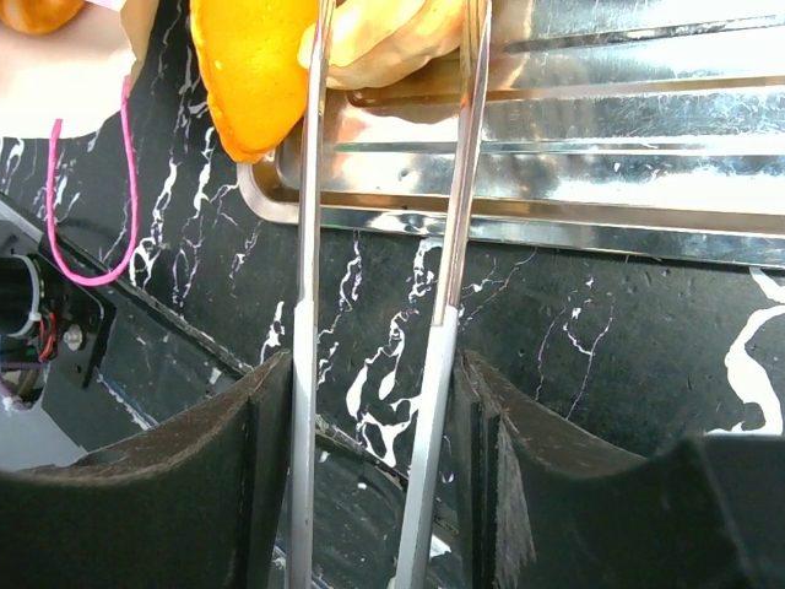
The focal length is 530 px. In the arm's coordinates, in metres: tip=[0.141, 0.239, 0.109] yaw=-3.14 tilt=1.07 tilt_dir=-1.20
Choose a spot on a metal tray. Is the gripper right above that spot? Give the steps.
Metal tray: pixel (703, 128)
Going straight down, the gripper lands at: (501, 354)
Offset right in the picture ≈ 0.081 m
Offset up in the picture ≈ 0.083 m
Picture right, in the arm's axes = (cos(yaw), sin(yaw)) = (cos(-3.14), sin(-3.14)) = (-1.000, -0.002)
Picture up, in the arm's axes = (-sin(yaw), cos(yaw)) = (0.002, -1.000)
Move = offset right · picture right + offset up · picture up = 0.081 · (-1.000, -0.002) + 0.083 · (0.002, -1.000) = (-0.081, -0.083) m
New position = tip + move = (0.141, 0.239) + (-0.081, -0.083) = (0.060, 0.156) m
Length of the move = √((-0.081)² + (-0.083)²) = 0.116 m
Lined up (within 0.02 m)? 0.116 ≥ 0.02, so no
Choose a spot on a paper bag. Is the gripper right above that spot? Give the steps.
Paper bag: pixel (3, 80)
Going straight down, the gripper lands at: (501, 354)
Offset right in the picture ≈ -0.287 m
Offset up in the picture ≈ 0.168 m
Picture right, in the arm's axes = (cos(yaw), sin(yaw)) = (cos(-3.14), sin(-3.14)) = (-1.000, -0.002)
Picture up, in the arm's axes = (-sin(yaw), cos(yaw)) = (0.002, -1.000)
Move = offset right · picture right + offset up · picture up = -0.287 · (-1.000, -0.002) + 0.168 · (0.002, -1.000) = (0.287, -0.167) m
New position = tip + move = (0.141, 0.239) + (0.287, -0.167) = (0.428, 0.072) m
Length of the move = √(0.287² + (-0.167)²) = 0.332 m
Lined up (within 0.02 m)? 0.332 ≥ 0.02, so no
